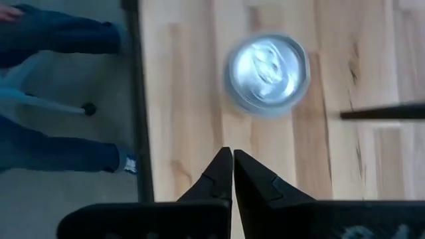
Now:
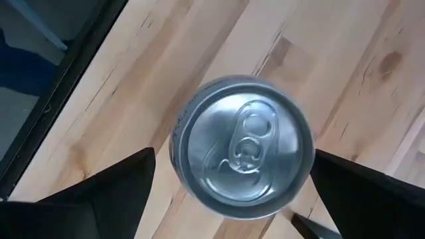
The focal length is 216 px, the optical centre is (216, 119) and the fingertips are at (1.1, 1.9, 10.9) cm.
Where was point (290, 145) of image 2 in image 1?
[288, 53]
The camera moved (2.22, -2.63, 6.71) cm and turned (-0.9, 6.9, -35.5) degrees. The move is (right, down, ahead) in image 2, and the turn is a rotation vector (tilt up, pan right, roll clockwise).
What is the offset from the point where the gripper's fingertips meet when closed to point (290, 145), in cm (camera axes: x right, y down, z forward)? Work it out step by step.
Match in image 1: (288, 53)
Lens distortion: small
Corrected for the turn = (288, 53) rotated by (0.9, -6.9, 35.5) degrees = (286, 97)
Parallax in y = 97 - 145 = -48 px
Pixels from centre = 97 - 119 = -22 px
Depth = (focal length · move down - pixels from centre · move ahead) / parallax = (216 · (-2.63) - (-22) · 6.71) / (-48) = (-568.08 - (-147.62)) / (-48) = -420.46 / (-48) = 8.8 cm
Right of the camera = (x - centre x) · depth / focal length = (290 - 216) · 8.8 / 216 = 3.0 cm
Down from the camera = (y - centre y) · depth / focal length = (145 - 119) · 8.8 / 216 = 1.1 cm
Offset = (right, down, depth) - fingertips = (3.0, 1.1, 8.8) - (1.1, 1.9, 10.9) = (1.9, -0.8, -2.1) cm
Is that point where the fingertips would close? maybe
